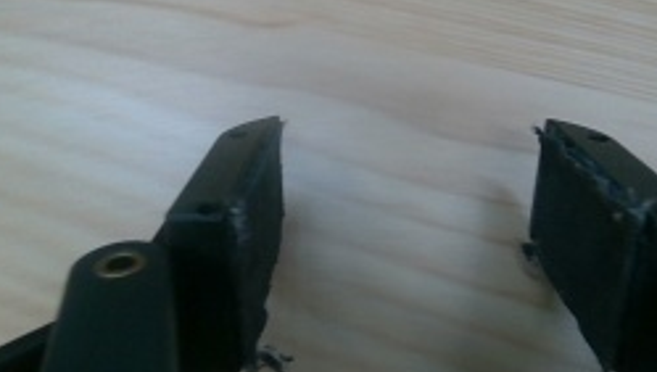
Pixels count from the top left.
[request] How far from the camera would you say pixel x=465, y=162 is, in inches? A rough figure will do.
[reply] 5in, roughly.
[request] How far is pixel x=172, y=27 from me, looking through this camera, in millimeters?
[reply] The camera is 132mm from pixel x=172, y=27.
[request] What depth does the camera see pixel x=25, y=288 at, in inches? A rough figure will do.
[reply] Its depth is about 4in.
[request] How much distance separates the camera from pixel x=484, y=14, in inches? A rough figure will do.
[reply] Maybe 5in.
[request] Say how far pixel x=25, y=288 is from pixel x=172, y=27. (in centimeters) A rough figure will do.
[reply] Just about 6cm.
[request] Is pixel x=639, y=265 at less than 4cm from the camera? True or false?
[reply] false
